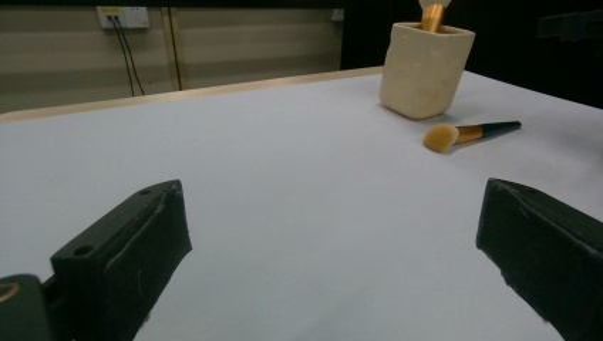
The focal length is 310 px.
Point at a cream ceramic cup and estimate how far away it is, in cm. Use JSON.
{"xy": [425, 60], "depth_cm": 36.6}
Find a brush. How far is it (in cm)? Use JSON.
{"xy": [447, 135], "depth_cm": 33.6}
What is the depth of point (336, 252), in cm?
21.1
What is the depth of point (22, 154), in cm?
28.5
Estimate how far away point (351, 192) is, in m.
0.27
